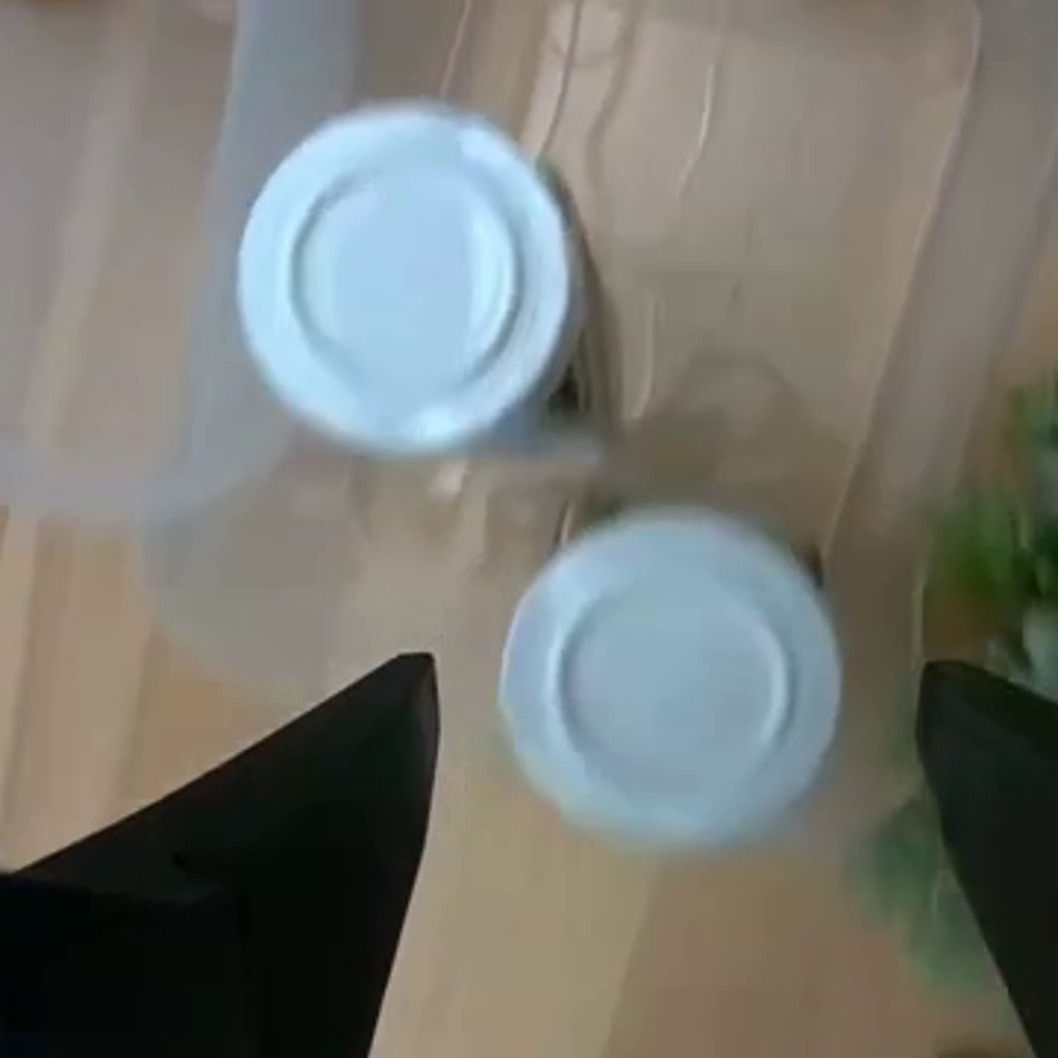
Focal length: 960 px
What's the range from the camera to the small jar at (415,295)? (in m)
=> I'd say 0.124 m.
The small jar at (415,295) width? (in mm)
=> Around 46 mm across.
